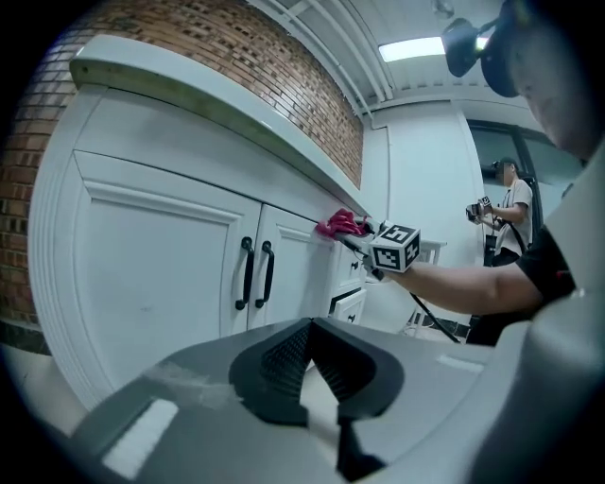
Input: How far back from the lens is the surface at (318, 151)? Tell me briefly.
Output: Approximately 10.1 inches.
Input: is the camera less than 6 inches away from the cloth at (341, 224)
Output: nope
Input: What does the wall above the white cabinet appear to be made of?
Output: The wall appears to be made of brick.
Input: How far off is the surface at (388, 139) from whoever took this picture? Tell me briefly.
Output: 57.2 inches or so.
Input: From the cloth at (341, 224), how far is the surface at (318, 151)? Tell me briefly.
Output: approx 6.9 inches
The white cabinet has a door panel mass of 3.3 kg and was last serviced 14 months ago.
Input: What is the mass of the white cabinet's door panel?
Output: The door panel of the white cabinet has a mass of 3.3 kg.
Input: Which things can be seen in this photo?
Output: The photo shows a white cabinet with dark handles, a red cloth, a cube with printed markers, two people, a ceiling light, a wall and a dark gripper.
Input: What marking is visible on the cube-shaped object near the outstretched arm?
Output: Black and white square marker patterns
